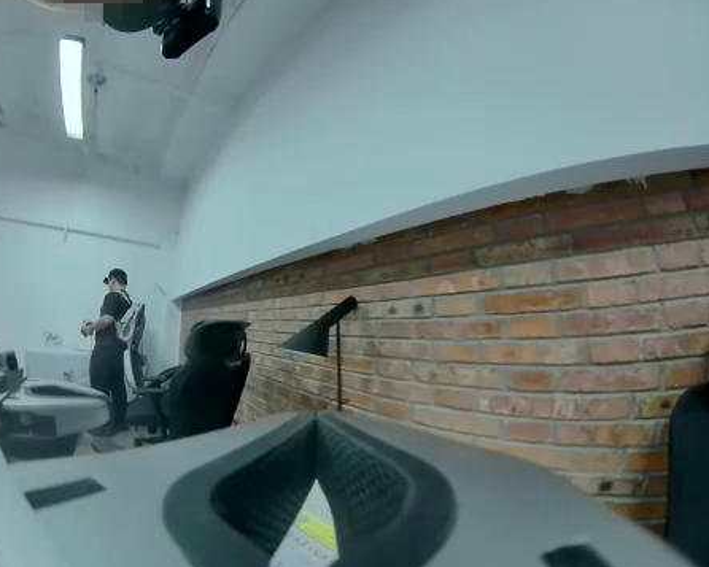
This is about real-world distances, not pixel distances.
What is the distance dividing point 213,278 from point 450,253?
1428mm

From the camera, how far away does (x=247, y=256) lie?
113.2cm

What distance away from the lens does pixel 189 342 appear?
682 mm

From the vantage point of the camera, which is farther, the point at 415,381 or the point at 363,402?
the point at 363,402

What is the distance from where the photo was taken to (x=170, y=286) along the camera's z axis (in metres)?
2.549

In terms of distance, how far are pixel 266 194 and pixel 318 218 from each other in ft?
1.563

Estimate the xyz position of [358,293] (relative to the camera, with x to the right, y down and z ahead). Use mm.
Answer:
(14, 33, 828)

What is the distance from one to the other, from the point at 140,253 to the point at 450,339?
3477 mm

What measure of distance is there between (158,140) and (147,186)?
720 millimetres

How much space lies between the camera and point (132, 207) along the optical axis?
2.285 m

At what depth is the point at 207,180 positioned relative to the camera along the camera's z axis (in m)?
2.023

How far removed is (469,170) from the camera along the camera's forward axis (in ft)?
1.631

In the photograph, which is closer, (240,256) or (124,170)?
(240,256)

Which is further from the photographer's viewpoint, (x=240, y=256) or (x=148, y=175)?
(x=148, y=175)

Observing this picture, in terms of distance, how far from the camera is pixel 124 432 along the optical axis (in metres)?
1.400

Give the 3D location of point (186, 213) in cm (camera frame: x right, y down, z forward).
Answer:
(-207.1, -91.4, 248.8)

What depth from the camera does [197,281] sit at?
5.580 feet

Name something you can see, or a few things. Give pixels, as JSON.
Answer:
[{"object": "book", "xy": [304, 564]}]
